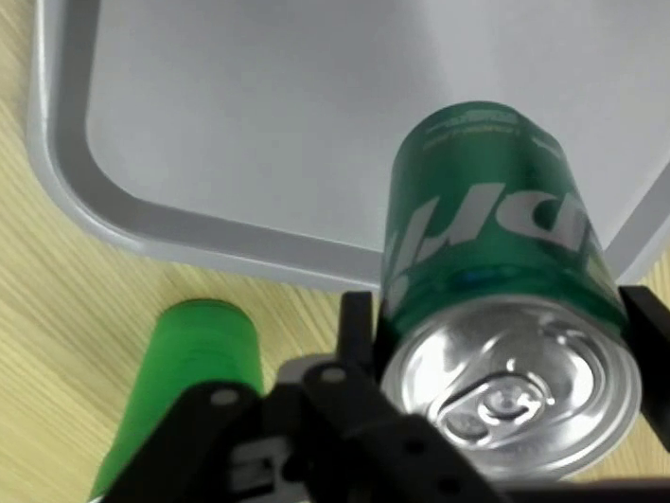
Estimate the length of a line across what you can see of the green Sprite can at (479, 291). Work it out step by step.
Actual size ≈ 5.1 cm
Edges: (381, 291), (617, 291)
Apparent size = 617 - 381 = 236 px
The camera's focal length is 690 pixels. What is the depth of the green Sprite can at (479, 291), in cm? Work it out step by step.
Distance from the camera = focal length · actual size / apparent size = 690 · 5.1 / 236 = 14.9 cm
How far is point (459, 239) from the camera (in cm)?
15.5
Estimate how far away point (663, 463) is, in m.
0.52
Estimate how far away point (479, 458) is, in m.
0.15
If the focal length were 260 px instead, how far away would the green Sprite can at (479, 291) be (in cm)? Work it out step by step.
Distance from the camera = focal length · actual size / apparent size = 260 · 5.1 / 236 = 5.6 cm
